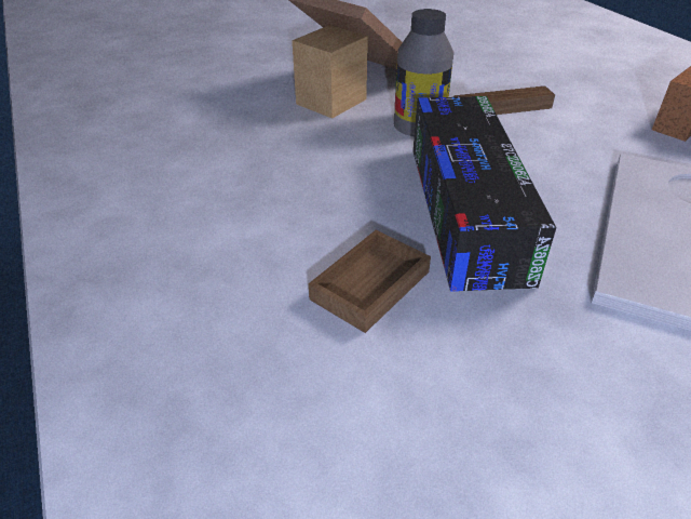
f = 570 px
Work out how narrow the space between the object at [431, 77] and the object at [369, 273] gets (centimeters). 17.0 cm
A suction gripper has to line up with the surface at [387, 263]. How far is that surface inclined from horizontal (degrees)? 0°
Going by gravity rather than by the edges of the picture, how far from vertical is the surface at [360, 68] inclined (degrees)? 0°
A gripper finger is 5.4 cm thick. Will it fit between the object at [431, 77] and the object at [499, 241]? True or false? false
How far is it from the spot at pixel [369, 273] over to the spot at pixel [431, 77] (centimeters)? 21.5 cm
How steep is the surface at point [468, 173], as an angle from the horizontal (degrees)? 0°
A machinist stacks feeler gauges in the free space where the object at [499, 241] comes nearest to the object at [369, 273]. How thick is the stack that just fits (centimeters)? 1.1 cm
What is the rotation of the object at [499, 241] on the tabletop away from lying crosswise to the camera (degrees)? 87°
